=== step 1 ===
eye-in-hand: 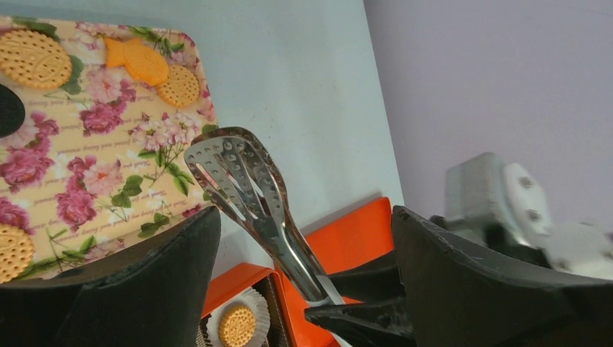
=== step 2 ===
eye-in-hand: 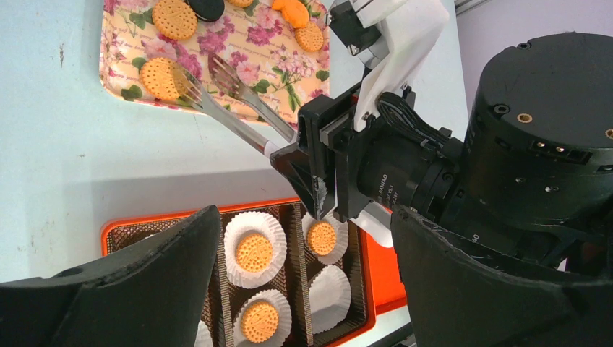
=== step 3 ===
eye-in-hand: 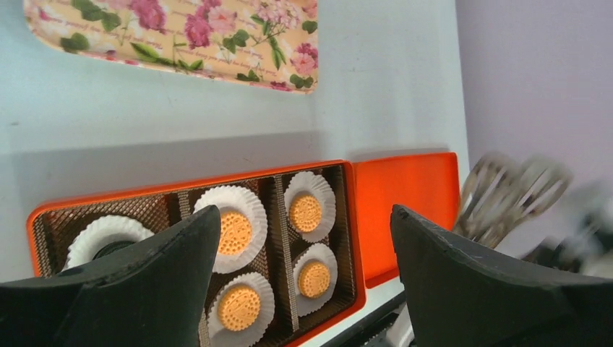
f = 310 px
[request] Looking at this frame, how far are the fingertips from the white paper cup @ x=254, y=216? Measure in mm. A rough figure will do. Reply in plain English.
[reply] Straight-line range from the fingertips to the white paper cup @ x=254, y=216: 227 millimetres.
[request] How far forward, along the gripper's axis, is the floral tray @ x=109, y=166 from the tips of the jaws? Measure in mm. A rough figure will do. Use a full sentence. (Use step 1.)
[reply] The approach-axis offset between the TCP and the floral tray @ x=109, y=166 is 115 millimetres.
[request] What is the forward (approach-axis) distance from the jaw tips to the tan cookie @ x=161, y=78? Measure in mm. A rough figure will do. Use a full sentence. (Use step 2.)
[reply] The forward distance from the fingertips along the gripper's pointing direction to the tan cookie @ x=161, y=78 is 225 millimetres.
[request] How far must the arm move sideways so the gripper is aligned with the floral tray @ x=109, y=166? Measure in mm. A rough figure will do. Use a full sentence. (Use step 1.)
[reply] I need to move sideways to line up with the floral tray @ x=109, y=166, and the move is 192 millimetres to the left.
